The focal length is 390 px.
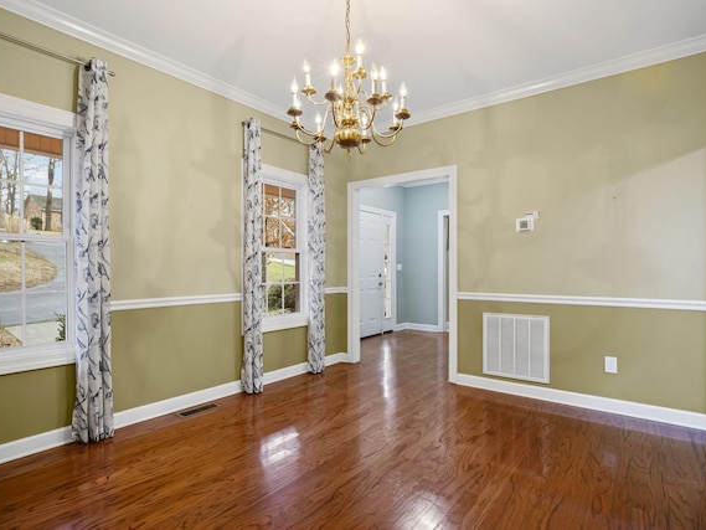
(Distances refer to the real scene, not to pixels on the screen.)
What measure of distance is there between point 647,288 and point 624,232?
1.62ft

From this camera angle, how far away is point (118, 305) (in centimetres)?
314

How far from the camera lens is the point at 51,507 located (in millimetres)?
2129

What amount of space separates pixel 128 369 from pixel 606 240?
13.6 ft

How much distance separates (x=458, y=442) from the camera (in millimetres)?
2806

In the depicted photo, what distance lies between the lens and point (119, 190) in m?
3.16

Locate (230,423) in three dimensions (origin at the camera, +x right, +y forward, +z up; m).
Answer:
(-0.99, 3.20, -1.28)

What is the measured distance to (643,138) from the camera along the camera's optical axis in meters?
3.22

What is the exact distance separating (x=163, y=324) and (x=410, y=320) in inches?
203

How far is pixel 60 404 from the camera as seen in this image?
2851mm

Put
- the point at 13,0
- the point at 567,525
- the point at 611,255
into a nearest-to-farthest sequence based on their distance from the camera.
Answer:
the point at 567,525 → the point at 13,0 → the point at 611,255

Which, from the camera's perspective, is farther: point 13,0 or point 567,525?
point 13,0

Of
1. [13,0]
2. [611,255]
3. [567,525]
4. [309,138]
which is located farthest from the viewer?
[309,138]

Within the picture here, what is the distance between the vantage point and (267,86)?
385 centimetres

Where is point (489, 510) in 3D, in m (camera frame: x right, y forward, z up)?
(0.71, 2.03, -1.28)

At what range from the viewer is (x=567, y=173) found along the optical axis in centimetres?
357

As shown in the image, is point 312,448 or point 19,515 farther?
point 312,448

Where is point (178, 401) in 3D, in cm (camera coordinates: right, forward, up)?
(-153, 350, -120)

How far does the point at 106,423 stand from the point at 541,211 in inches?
159

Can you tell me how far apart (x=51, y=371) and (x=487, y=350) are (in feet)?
12.1

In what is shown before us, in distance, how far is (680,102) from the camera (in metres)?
3.08

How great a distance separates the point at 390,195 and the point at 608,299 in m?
4.46

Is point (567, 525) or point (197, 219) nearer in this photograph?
point (567, 525)
